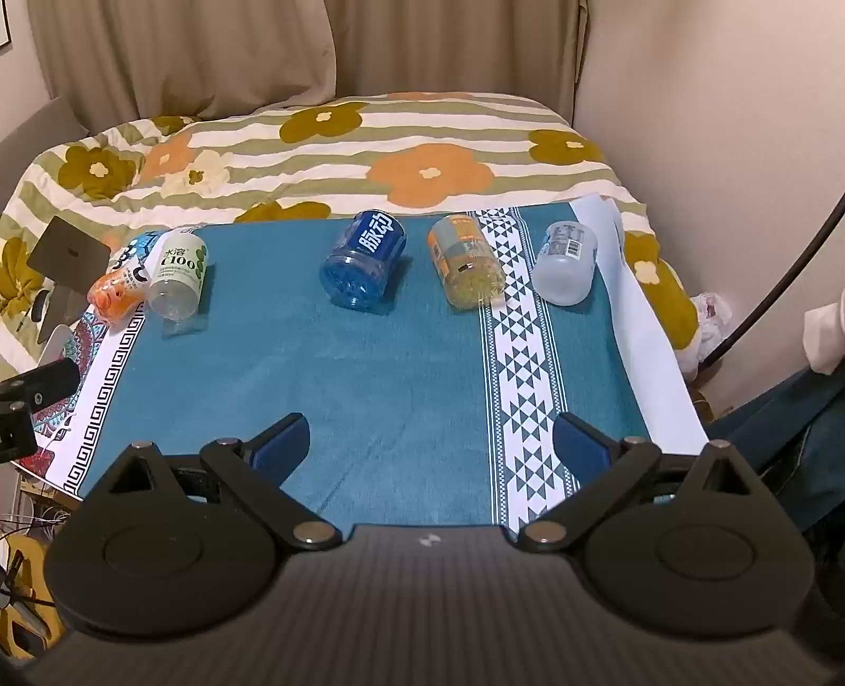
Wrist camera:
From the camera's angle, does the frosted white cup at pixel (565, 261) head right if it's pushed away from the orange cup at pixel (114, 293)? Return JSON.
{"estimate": "yes"}
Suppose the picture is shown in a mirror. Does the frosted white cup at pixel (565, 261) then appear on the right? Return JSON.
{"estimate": "no"}
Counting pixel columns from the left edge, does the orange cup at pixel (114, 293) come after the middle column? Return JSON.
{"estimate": "no"}
